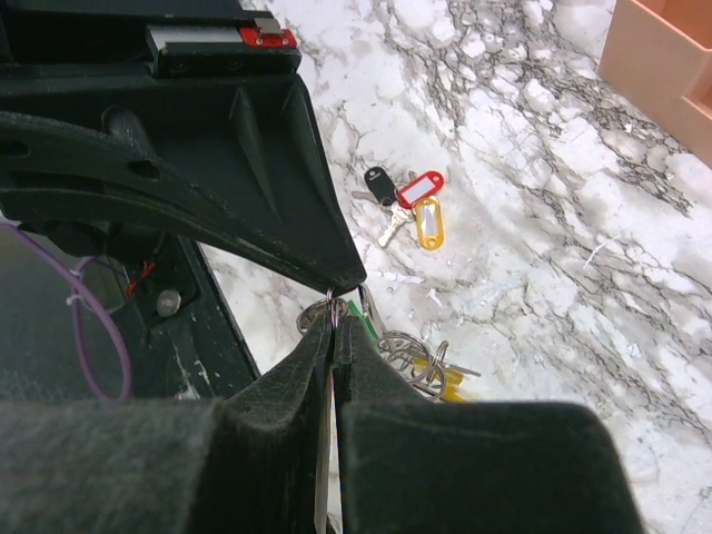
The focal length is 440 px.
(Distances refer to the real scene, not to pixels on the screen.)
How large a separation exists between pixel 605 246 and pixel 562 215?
0.140 feet

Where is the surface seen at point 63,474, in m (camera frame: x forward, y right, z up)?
(0.031, -0.021, -0.015)

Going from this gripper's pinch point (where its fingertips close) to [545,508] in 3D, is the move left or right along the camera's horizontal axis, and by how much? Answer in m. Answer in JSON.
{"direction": "right", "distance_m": 0.020}

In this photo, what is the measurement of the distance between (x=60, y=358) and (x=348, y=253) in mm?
480

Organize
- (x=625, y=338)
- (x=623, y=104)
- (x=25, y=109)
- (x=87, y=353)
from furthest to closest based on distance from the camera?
(x=87, y=353) → (x=623, y=104) → (x=625, y=338) → (x=25, y=109)

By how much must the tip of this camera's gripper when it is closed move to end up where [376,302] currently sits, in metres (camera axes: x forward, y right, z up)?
(0.250, 0.024, -0.012)

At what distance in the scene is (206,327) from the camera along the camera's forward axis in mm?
448

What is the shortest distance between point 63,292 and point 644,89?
63.6cm

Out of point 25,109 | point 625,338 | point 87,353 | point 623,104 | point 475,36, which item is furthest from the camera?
point 87,353

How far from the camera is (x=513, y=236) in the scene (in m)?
0.38

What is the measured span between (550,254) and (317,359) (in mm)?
317

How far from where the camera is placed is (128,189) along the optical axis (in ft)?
0.47

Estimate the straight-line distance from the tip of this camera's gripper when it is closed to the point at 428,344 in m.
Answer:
0.24

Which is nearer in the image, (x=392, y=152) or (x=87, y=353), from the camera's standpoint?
(x=392, y=152)

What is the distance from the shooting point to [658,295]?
0.33 metres

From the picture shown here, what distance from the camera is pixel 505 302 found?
36.6 centimetres

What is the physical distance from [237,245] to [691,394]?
0.33m

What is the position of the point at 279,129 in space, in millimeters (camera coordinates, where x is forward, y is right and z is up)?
(167, -30, 53)

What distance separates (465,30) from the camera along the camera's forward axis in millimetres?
459

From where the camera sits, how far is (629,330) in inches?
13.06

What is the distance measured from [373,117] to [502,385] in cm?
29.4

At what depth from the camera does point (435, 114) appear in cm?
44.0

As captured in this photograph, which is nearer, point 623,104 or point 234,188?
point 234,188

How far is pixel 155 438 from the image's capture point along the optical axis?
3.2cm

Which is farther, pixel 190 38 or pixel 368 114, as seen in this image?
pixel 368 114

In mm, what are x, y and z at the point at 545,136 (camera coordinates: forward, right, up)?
(397, 171, 121)

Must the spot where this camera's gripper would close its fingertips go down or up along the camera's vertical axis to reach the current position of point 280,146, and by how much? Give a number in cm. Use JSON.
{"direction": "up", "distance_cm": 6.4}
